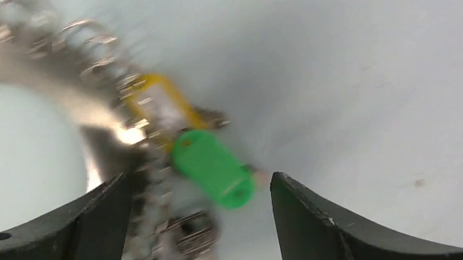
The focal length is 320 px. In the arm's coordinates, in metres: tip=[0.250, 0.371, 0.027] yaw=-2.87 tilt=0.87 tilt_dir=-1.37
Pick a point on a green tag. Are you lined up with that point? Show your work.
Green tag: pixel (199, 155)
Going straight down, the gripper lands at: (199, 176)
Offset right in the image ≈ 0.000 m
Offset up in the image ≈ 0.010 m
Image right, in the arm's axes = (cos(yaw), sin(yaw)) = (cos(-2.87), sin(-2.87)) = (-0.963, -0.268)
Image up, in the arm's axes = (-sin(yaw), cos(yaw)) = (0.268, -0.963)
Move = offset right * image right + offset up * image up = 0.000 * (-0.963, -0.268) + 0.010 * (0.268, -0.963) = (0.003, -0.010) m
Goal = tip + move = (0.250, 0.371) + (0.003, -0.010) = (0.253, 0.361) m
Distance to move = sqrt(0.003^2 + (-0.010)^2) = 0.010 m
Lined up (within 0.02 m)? 0.010 < 0.02, so yes
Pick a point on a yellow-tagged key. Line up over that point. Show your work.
Yellow-tagged key: pixel (153, 98)
Going straight down, the gripper lands at: (199, 176)
Offset right in the image ≈ -0.022 m
Offset up in the image ≈ 0.039 m
Image right, in the arm's axes = (cos(yaw), sin(yaw)) = (cos(-2.87), sin(-2.87)) = (-0.963, -0.268)
Image up, in the arm's axes = (-sin(yaw), cos(yaw)) = (0.268, -0.963)
Move = offset right * image right + offset up * image up = -0.022 * (-0.963, -0.268) + 0.039 * (0.268, -0.963) = (0.032, -0.032) m
Goal = tip + move = (0.250, 0.371) + (0.032, -0.032) = (0.282, 0.339) m
Distance to move = sqrt(0.032^2 + (-0.032)^2) = 0.045 m
Lined up before moving (within 0.02 m)? 0.045 >= 0.02, so no
